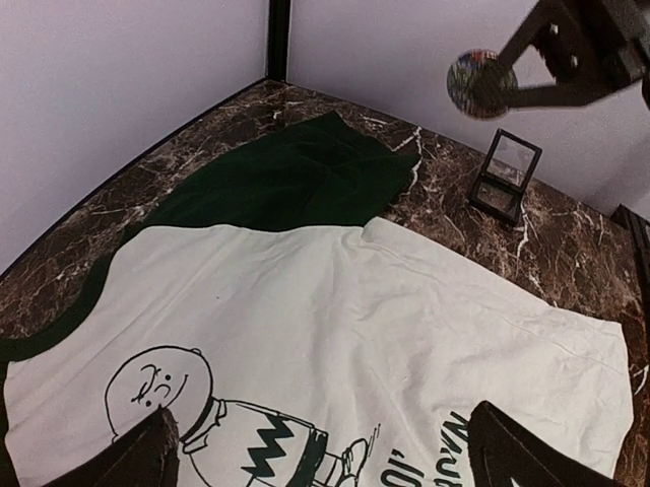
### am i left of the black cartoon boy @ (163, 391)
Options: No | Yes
No

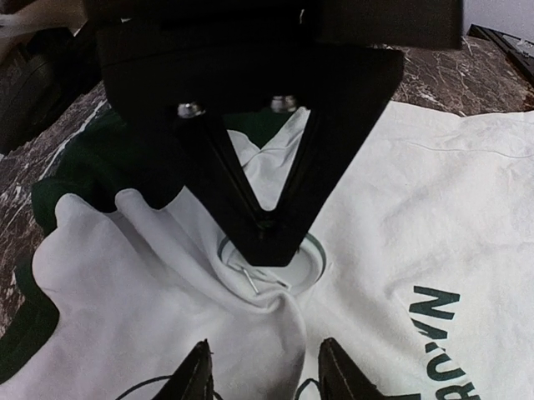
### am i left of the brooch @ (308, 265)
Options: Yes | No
Yes

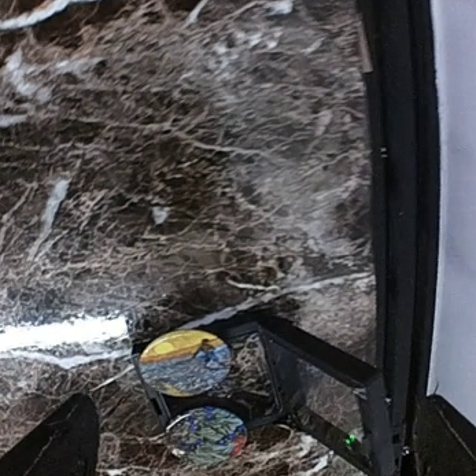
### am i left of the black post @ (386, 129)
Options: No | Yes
Yes

